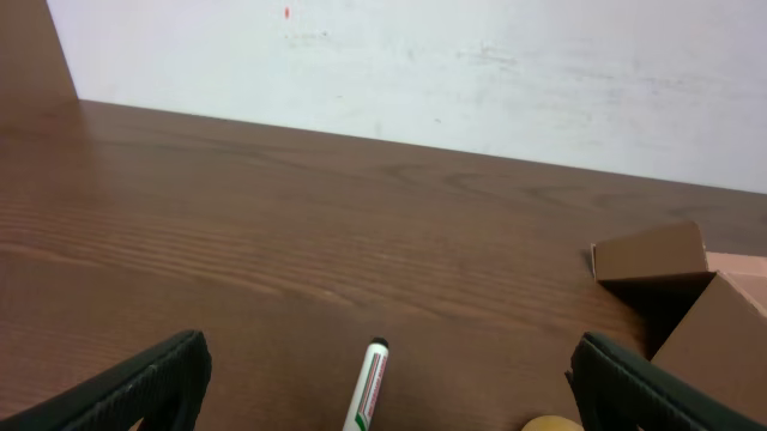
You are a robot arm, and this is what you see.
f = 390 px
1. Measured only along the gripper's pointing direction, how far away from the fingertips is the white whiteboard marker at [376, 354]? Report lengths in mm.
129
